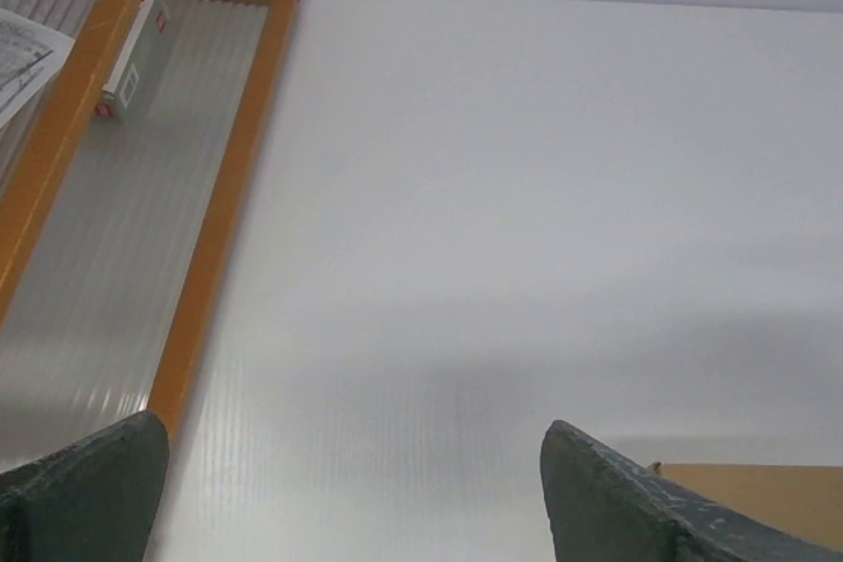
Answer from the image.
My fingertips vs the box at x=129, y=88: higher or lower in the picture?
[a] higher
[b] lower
b
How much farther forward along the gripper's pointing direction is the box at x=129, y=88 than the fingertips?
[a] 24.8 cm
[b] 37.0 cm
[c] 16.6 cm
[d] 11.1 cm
b
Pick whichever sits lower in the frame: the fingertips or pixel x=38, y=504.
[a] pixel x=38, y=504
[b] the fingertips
a
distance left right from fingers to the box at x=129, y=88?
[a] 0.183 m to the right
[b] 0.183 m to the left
b
